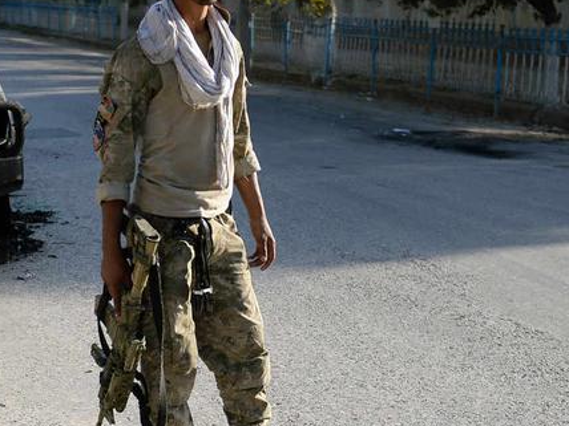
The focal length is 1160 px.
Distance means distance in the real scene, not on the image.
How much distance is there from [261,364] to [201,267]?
0.38 m

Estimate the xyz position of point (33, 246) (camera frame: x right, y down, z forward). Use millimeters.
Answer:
(-1633, 215, 7494)

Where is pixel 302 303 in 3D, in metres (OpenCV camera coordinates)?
(0.10, 0.49, 6.27)

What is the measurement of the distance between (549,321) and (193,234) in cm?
298

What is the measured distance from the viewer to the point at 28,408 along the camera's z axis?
4560 mm

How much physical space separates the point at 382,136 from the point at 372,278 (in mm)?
7514

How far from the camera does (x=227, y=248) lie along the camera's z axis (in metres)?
3.59

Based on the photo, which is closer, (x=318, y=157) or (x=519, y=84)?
(x=318, y=157)

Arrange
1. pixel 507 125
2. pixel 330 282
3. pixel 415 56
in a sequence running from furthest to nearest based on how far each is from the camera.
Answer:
pixel 415 56 → pixel 507 125 → pixel 330 282

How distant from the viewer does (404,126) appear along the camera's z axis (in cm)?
1547

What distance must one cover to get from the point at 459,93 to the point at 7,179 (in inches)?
485

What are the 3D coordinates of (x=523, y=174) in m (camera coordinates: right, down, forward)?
(2.22, -0.36, 11.13)

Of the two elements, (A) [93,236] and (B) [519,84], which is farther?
(B) [519,84]

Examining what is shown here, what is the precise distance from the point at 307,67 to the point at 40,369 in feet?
64.8

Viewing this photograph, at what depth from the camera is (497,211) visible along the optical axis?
29.6 ft

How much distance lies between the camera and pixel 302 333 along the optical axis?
5706 mm

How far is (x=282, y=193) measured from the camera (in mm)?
9585

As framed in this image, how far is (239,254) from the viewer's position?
11.9 ft

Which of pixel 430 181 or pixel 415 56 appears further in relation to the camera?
pixel 415 56

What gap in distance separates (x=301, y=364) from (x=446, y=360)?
26.0 inches

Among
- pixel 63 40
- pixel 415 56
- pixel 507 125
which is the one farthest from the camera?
pixel 63 40

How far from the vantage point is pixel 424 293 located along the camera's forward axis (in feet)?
21.2

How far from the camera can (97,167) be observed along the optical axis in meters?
10.8
